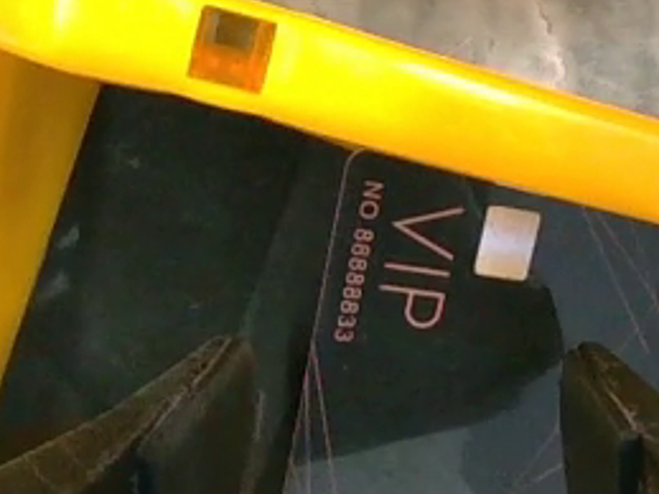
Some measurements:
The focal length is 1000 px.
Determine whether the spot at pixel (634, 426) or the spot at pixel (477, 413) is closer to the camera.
The spot at pixel (634, 426).
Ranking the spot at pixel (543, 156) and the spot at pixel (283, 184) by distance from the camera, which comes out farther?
The spot at pixel (283, 184).
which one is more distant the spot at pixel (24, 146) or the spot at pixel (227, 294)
The spot at pixel (227, 294).
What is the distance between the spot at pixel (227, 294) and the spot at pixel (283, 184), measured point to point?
2.2 cm.
